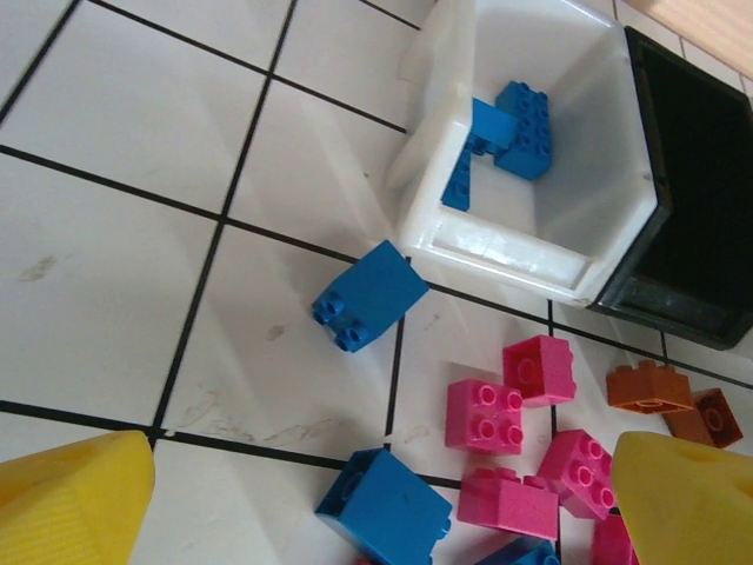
Input: With x growing to the right, is centre_x minus the pink brick @ column 537, row 364's x less than zero?
Output: yes
Input: Scanning this photo from bottom to top, which do you reach first, the blue lego @ column 378, row 505 or the pink brick @ column 537, row 364?
Output: the blue lego
Input: From the camera's view, which side of the blue lego @ column 378, row 505 should I push, right or left, to slide it toward the blue brick @ column 524, row 544?
Output: left
Input: After a 180-degree roll of the camera about its lens axis, is the pink brick @ column 537, row 364 pictured to the left or right of the blue lego @ column 378, row 505?
Output: left
Input: If you crop this photo from the bottom edge upward, is the pink brick @ column 537, row 364 the last of the two to be cut away, compared with the blue brick @ column 524, row 544?
Output: yes
